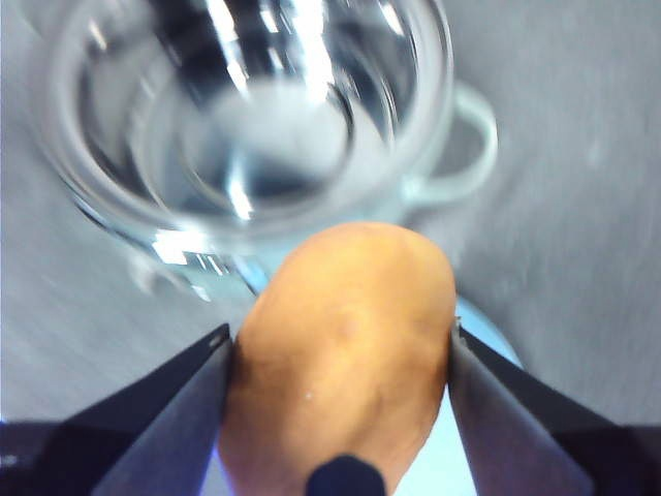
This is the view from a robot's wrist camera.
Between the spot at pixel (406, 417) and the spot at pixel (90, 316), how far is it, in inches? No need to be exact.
12 in

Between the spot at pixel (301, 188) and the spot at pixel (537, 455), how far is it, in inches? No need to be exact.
11 in

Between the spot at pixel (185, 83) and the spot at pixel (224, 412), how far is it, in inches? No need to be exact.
11 in

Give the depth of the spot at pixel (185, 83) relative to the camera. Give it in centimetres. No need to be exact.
34 cm

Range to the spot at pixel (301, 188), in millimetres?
354 mm

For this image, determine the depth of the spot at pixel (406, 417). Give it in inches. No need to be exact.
4 in

